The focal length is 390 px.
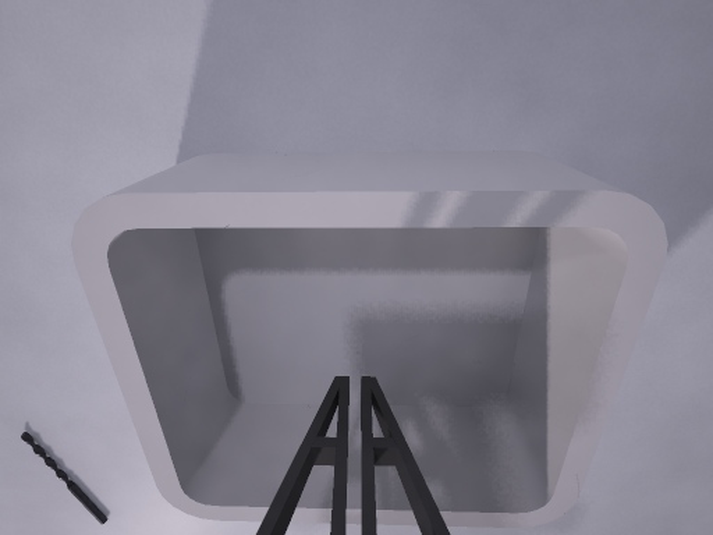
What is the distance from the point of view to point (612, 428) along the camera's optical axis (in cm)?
14.7

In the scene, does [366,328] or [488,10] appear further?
[366,328]

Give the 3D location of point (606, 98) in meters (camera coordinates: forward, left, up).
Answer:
(0.098, -0.063, 0.043)

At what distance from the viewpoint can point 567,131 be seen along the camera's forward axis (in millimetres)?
101

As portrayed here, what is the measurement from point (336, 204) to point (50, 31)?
0.089m

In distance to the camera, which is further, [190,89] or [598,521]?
[598,521]

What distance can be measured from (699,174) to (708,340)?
5.9 cm

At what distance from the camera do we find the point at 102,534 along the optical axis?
0.189 meters

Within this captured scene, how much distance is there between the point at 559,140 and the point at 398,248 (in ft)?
0.168

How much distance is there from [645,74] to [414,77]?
2.23 inches

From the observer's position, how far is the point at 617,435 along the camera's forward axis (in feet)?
0.487

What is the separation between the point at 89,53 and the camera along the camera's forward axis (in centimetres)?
9.7

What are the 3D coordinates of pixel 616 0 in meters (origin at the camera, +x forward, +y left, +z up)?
(0.089, -0.060, 0.061)

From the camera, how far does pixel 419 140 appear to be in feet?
0.340

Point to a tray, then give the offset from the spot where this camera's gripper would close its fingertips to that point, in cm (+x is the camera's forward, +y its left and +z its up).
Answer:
[393, 305], offset (2.9, -1.2, 1.6)

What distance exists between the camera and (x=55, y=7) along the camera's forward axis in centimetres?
9.3

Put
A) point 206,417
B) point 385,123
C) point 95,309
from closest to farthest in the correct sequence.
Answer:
point 95,309
point 385,123
point 206,417

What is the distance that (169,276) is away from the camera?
3.92 inches
